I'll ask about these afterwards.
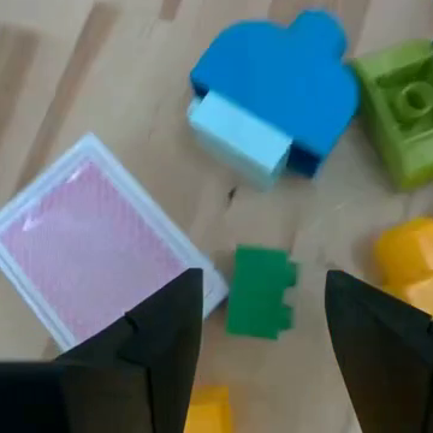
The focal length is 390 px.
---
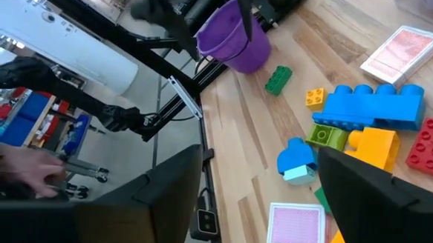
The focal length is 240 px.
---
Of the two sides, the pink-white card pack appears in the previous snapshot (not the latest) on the left.
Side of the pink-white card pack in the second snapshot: right.
